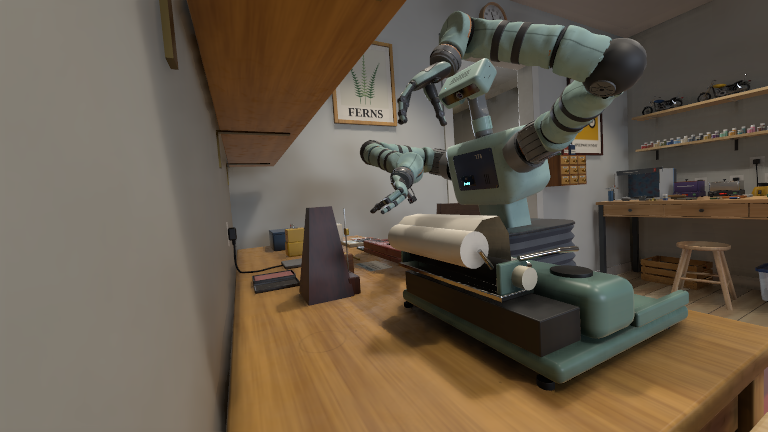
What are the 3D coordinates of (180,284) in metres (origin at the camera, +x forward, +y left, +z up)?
(0.198, 0.136, -0.046)

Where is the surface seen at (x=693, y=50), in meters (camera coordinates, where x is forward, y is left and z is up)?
(2.698, -2.829, 1.513)

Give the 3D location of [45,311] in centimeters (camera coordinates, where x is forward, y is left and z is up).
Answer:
(6.4, 7.4, -2.1)

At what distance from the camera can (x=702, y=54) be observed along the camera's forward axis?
265.0 centimetres

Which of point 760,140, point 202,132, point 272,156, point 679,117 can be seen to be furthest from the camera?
point 679,117

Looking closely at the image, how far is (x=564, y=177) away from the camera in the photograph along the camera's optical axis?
2.486 metres

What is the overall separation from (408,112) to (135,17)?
1.957 m

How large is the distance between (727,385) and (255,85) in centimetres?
72.6

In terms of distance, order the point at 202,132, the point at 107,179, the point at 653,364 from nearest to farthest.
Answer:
the point at 107,179 → the point at 653,364 → the point at 202,132

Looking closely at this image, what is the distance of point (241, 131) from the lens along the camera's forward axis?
2.623 ft

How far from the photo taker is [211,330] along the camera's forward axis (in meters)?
0.330

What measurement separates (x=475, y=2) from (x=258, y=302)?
2.584m

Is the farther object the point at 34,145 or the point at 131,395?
the point at 131,395

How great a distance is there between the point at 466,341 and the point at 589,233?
3166 millimetres

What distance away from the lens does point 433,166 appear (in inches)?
47.06

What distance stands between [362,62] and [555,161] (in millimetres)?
1785

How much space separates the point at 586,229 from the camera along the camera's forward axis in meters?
2.907

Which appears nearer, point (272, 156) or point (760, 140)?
point (272, 156)

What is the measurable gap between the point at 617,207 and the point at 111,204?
3483 mm

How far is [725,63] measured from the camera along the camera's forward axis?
8.308ft

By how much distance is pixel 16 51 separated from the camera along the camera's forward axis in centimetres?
6.3

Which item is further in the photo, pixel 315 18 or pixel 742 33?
pixel 742 33

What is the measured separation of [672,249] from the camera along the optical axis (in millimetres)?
2949
